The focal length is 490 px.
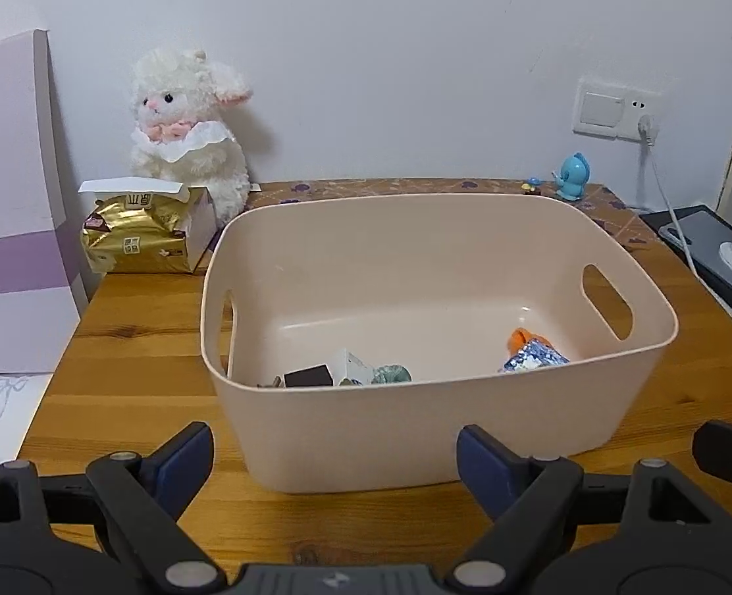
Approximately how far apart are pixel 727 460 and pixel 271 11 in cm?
66.2

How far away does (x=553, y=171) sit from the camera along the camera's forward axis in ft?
2.444

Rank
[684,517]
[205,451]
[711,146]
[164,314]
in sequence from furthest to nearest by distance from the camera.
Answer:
[711,146], [164,314], [205,451], [684,517]

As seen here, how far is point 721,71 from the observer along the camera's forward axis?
0.646 m

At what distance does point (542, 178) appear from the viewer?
2.466ft

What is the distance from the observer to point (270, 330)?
42.6 cm

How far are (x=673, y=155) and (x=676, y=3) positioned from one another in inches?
11.08

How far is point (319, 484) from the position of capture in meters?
0.283

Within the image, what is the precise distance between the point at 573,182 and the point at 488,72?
0.668 feet

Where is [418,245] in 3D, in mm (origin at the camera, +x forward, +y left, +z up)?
(420, -45, 44)

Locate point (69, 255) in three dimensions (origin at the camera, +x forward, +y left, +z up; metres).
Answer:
(0.637, 0.441, 0.066)

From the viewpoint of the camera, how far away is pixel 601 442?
314 mm

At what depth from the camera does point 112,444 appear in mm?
327

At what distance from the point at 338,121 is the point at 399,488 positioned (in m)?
0.525

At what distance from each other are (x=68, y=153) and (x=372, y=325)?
0.554m

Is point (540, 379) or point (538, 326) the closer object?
point (540, 379)

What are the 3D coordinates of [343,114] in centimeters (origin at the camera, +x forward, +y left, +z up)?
(66.6, 2.9, 26.0)

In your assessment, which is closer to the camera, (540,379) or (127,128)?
(540,379)

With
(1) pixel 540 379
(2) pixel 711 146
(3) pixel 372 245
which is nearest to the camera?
(1) pixel 540 379

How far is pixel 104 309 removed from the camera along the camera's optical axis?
461 mm

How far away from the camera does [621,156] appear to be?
73.9cm

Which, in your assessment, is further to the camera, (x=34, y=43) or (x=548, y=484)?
(x=34, y=43)

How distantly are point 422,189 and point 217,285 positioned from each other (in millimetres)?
448
